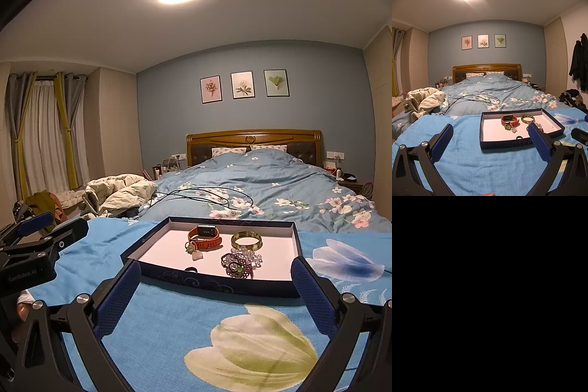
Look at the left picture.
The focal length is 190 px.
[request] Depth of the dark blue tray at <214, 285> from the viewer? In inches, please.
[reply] 9.1 inches
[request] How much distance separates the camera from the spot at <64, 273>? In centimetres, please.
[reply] 28.6 centimetres
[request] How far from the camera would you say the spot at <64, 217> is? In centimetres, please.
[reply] 170.4 centimetres
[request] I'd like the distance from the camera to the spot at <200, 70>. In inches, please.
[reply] 88.1 inches
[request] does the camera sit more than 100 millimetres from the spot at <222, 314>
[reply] Yes
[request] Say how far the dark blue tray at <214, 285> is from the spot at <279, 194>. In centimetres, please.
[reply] 89.7 centimetres
